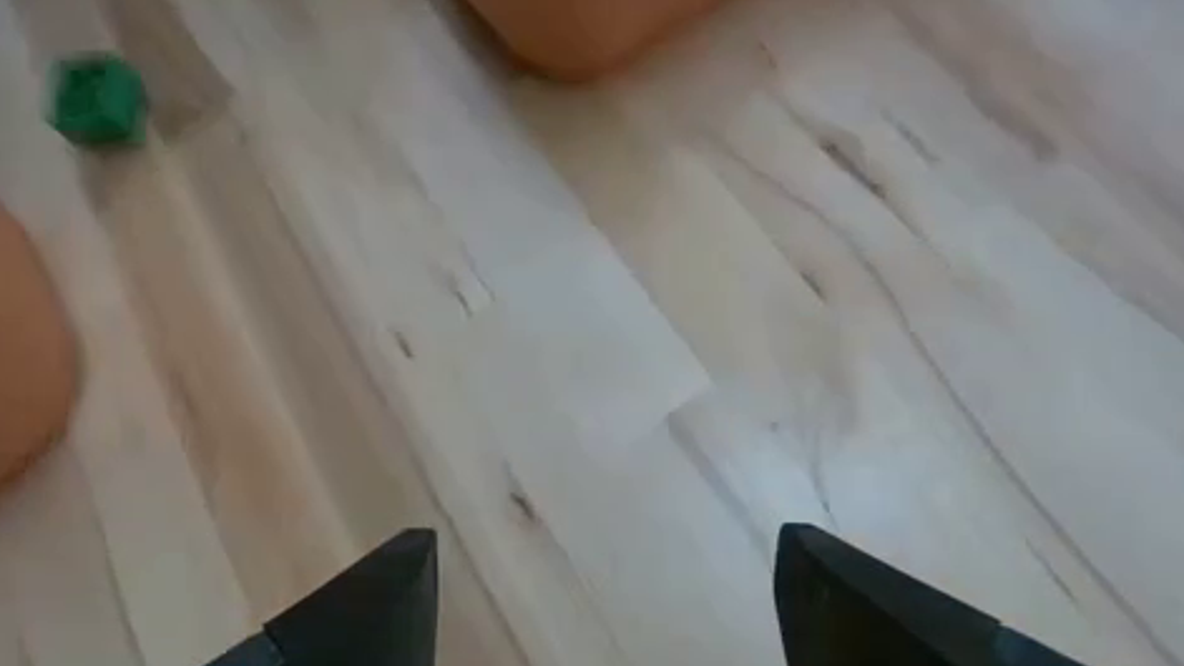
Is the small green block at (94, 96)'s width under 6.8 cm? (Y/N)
Y

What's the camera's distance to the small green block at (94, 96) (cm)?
35.5

